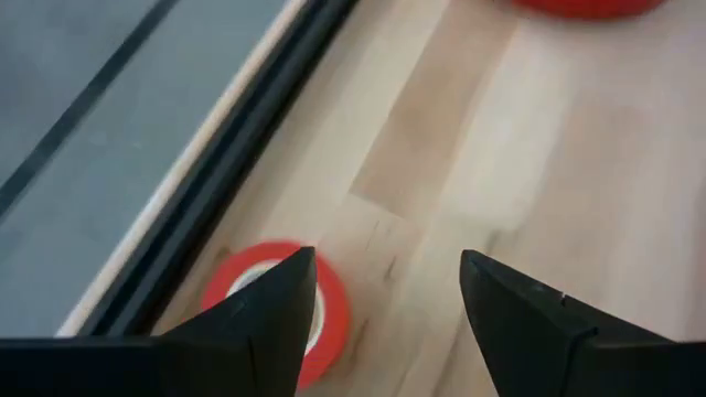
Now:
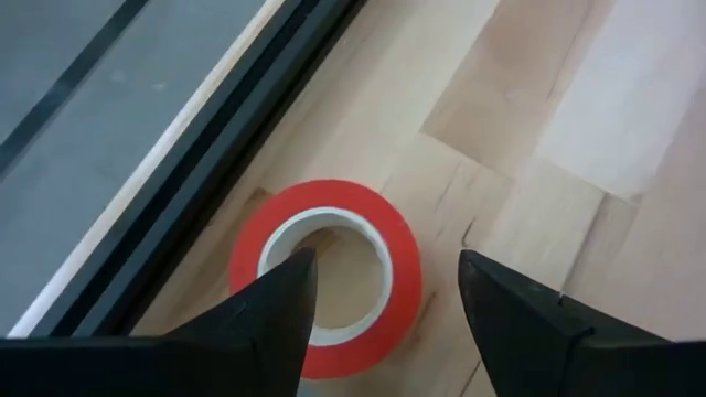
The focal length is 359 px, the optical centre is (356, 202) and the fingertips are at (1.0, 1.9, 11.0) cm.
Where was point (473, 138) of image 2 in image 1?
[391, 193]
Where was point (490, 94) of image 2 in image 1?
[403, 155]
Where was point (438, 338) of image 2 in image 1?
[370, 359]
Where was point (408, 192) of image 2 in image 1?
[340, 244]
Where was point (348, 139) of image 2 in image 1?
[292, 203]
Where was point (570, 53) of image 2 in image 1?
[464, 116]
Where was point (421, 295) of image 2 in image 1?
[351, 326]
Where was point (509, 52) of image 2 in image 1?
[417, 118]
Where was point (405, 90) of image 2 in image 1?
[336, 159]
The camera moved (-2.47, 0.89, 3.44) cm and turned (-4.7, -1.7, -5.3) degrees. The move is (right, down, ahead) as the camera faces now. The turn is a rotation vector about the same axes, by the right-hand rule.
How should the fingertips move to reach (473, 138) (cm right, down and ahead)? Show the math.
In image 1: (391, 193)
Lens distortion: small
With the camera's turn undone = (391, 193) rotated by (4.7, 1.7, 5.3) degrees = (404, 167)
Disparity in x = 404 - 473 = -69 px
Pixels from centre = 404 - 356 = 48 px
Depth = (focal length · move right - pixels from centre · move ahead) / disparity = (359 · (-2.47) - 48 · 3.44) / (-69) = (-886.73 - 165.12) / (-69) = -1051.85 / (-69) = 15.2 cm
Right of the camera = (x - centre x) · depth / focal length = (473 - 356) · 15.2 / 359 = 5.0 cm
Down from the camera = (y - centre y) · depth / focal length = (138 - 202) · 15.2 / 359 = -2.7 cm
Offset = (right, down, depth) - fingertips = (5.0, -2.7, 15.2) - (1.0, 1.9, 11.0) = (4.0, -4.6, 4.2) cm
Between the fingers? no
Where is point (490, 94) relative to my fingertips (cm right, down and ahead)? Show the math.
In image 1: (403, 155)
Lens distortion: small
With the camera's turn undone = (403, 155) rotated by (4.7, 1.7, 5.3) degrees = (420, 130)
Disparity in x = 420 - 490 = -70 px
Pixels from centre = 420 - 356 = 64 px
Depth = (focal length · move right - pixels from centre · move ahead) / disparity = (359 · (-2.47) - 64 · 3.44) / (-70) = (-886.73 - 220.16) / (-70) = -1106.89 / (-70) = 15.8 cm
Right of the camera = (x - centre x) · depth / focal length = (490 - 356) · 15.8 / 359 = 5.9 cm
Down from the camera = (y - centre y) · depth / focal length = (94 - 202) · 15.8 / 359 = -4.8 cm
Offset = (right, down, depth) - fingertips = (5.9, -4.8, 15.8) - (1.0, 1.9, 11.0) = (4.9, -6.7, 4.8) cm
Between the fingers? no
